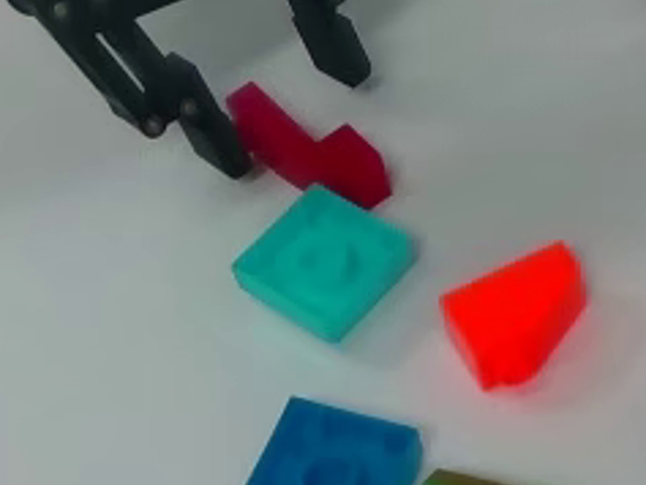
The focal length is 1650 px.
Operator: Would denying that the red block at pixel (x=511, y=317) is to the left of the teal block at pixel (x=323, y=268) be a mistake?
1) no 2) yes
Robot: 1
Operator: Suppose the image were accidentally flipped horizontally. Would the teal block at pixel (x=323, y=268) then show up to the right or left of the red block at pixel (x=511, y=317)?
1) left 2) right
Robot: 2
